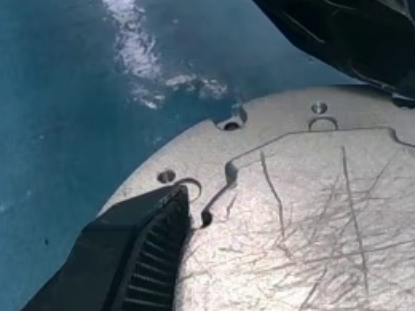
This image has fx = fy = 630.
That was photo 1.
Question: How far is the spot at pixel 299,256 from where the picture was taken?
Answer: 92 mm

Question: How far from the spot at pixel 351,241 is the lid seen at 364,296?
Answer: 9 mm

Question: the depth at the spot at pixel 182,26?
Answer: 193 mm

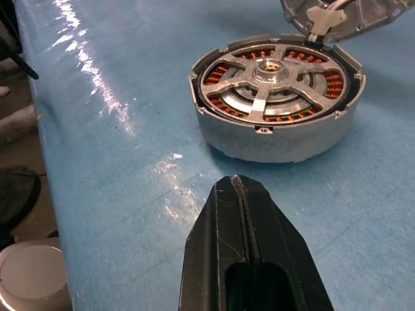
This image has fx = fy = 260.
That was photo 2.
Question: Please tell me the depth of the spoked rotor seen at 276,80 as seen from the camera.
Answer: 152 mm

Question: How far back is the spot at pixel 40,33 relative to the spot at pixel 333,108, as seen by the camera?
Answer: 228 mm

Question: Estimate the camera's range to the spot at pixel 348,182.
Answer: 137 mm

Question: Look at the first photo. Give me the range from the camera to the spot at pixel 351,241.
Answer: 91 mm

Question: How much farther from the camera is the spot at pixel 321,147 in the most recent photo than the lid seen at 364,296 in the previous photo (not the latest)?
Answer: 52 mm

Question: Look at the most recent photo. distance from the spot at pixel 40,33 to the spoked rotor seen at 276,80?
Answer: 372 mm

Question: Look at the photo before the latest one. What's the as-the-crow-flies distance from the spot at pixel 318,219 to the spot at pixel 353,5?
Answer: 39 mm

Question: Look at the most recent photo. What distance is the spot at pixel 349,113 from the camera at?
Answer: 132 mm

